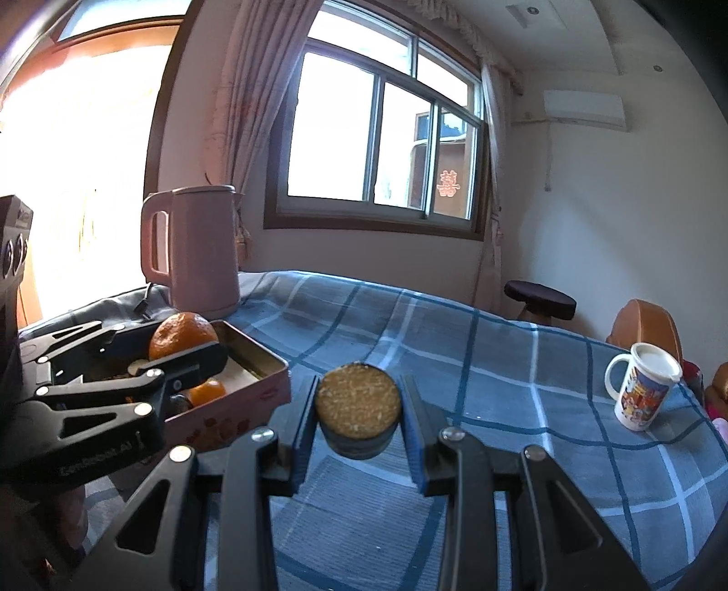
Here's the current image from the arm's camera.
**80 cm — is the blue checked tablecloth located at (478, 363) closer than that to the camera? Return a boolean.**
true

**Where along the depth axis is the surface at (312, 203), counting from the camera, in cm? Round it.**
132 cm

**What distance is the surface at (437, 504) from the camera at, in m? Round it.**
0.16 m

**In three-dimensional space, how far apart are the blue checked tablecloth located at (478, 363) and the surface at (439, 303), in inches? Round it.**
5 in

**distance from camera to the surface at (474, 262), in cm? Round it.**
225 cm

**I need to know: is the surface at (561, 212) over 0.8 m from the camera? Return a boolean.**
true

